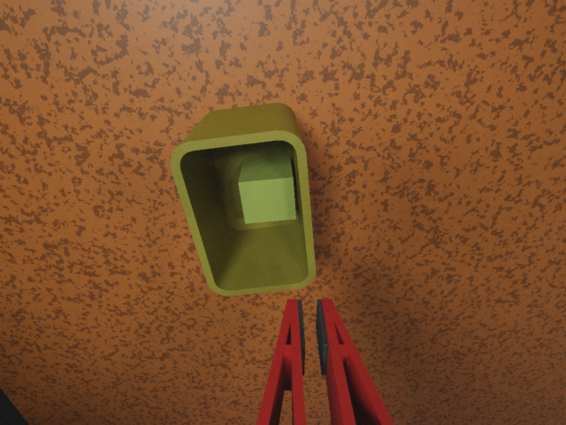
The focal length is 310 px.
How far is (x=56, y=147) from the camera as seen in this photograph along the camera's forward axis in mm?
218

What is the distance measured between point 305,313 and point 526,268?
0.21 m

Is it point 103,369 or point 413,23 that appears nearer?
point 413,23

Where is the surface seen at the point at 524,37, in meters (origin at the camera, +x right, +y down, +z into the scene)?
(0.153, -0.110, 0.193)

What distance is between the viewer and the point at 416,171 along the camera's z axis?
0.773ft

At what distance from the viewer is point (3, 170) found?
225 mm

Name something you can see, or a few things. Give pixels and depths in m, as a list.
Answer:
- block (267, 189): 0.189 m
- bin (219, 206): 0.225 m

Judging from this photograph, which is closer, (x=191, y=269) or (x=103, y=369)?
(x=191, y=269)

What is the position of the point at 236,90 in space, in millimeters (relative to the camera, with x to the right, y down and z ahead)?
(-31, -81, 203)

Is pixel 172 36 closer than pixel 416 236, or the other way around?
pixel 172 36

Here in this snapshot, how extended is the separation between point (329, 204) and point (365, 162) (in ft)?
0.14

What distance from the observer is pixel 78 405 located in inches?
14.79

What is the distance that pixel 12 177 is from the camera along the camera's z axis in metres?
0.23

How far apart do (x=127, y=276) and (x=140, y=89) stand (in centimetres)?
16.6

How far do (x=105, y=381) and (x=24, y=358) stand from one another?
86 millimetres

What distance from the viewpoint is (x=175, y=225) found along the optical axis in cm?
25.3

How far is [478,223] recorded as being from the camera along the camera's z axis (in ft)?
0.86

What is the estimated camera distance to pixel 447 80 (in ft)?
0.67
